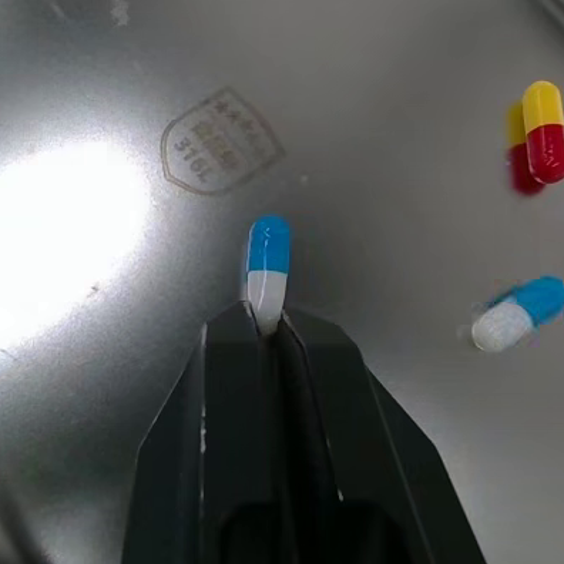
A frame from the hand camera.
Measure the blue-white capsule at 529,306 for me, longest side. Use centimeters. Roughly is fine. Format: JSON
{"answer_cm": 2}

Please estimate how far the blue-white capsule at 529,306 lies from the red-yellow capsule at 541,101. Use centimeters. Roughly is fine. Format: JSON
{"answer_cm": 5}

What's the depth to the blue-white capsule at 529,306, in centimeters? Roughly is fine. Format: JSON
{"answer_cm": 11}

